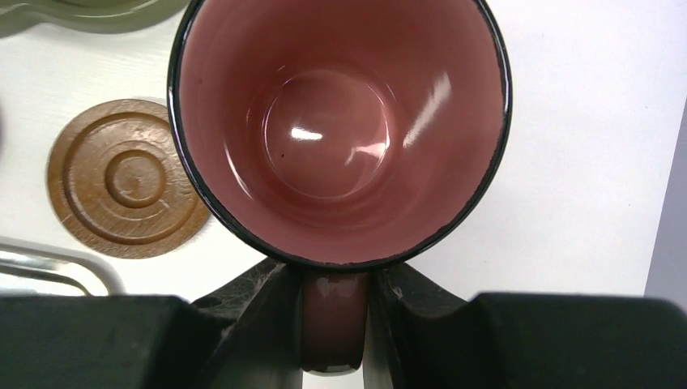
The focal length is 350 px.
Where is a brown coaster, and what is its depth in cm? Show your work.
Location: (127, 204)
Endpoints: (89, 108), (150, 256)
Size in pixels = sqrt((150 - 89)^2 + (256 - 108)^2) = 160 px
True size: about 11.0 cm
Distance = focal length * true size / size in pixels = 350 * 11.0 / 160 = 24.1 cm
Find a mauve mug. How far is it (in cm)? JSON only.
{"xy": [339, 96], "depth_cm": 13.3}
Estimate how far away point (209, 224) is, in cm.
25.6
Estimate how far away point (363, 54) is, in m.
0.12
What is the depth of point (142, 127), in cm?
24.2
